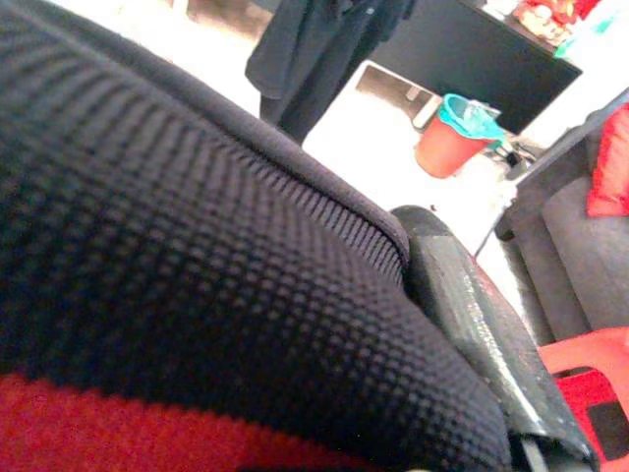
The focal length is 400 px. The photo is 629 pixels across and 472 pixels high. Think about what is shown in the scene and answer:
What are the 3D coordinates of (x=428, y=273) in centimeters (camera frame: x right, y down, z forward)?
(1.9, 0.7, 6.9)

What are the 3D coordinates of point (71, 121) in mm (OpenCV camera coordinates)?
(-33, -15, 52)

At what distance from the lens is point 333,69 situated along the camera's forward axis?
85.3 cm

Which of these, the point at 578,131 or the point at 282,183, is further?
the point at 578,131

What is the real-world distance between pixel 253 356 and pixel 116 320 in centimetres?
2.0

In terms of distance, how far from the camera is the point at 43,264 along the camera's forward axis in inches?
1.98

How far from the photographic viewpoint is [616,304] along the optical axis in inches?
37.84

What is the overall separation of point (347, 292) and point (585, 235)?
4.133ft

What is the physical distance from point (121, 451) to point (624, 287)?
3.920ft

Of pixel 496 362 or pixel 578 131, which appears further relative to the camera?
pixel 578 131

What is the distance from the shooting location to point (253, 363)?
0.198 feet

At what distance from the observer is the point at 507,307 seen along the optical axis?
0.068 metres

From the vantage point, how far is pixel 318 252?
0.066 meters

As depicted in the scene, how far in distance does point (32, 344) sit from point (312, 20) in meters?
0.807

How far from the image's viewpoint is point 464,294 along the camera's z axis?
2.52 inches

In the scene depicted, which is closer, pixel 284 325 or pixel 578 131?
pixel 284 325

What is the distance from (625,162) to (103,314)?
1331 mm

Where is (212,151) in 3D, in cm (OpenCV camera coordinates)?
(-1.7, -1.3, 6.3)

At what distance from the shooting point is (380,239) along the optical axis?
0.069 meters

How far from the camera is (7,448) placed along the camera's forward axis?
0.170 ft
